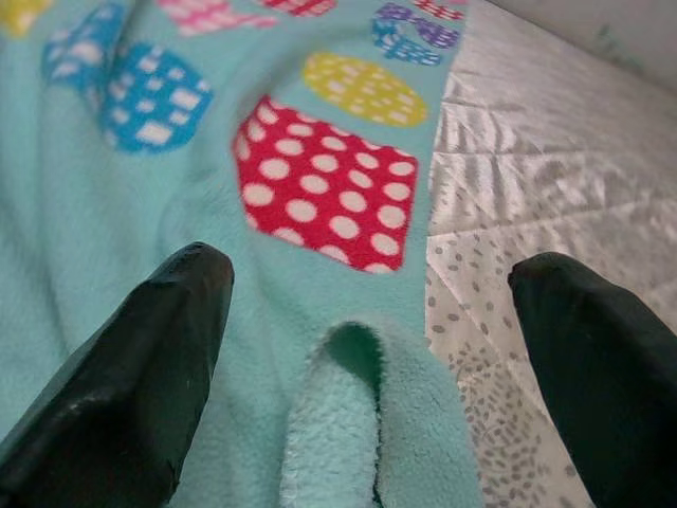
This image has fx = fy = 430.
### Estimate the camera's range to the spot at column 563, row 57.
960 mm

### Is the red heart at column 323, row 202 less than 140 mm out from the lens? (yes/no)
no

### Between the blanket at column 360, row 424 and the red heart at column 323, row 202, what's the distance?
164 mm

